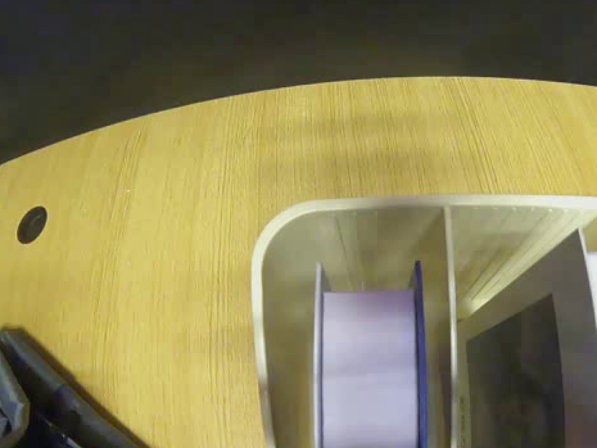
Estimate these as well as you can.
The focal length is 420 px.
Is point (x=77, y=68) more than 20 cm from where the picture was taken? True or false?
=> True
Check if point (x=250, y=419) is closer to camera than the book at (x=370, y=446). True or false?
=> False
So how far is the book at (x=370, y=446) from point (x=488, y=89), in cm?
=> 44.6
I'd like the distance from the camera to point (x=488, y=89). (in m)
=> 0.417
